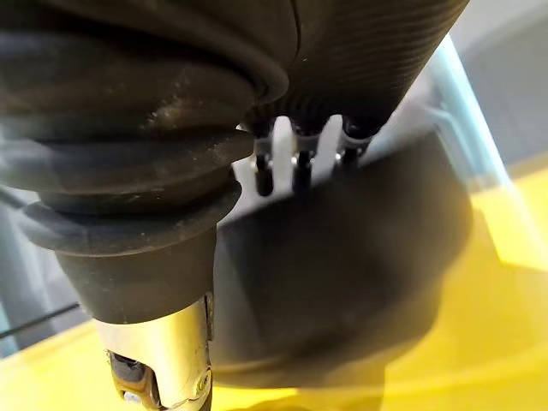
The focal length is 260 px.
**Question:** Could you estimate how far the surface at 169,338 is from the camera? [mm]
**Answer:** 79 millimeters

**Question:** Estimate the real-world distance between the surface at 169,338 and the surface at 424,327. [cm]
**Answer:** 13.3 centimeters

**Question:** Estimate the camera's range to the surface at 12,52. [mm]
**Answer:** 38 millimeters

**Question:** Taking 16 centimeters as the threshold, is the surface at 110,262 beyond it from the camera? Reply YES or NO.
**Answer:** NO

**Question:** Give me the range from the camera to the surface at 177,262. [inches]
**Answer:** 2.7 inches

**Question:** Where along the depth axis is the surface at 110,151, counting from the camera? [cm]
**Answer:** 4.7 centimeters

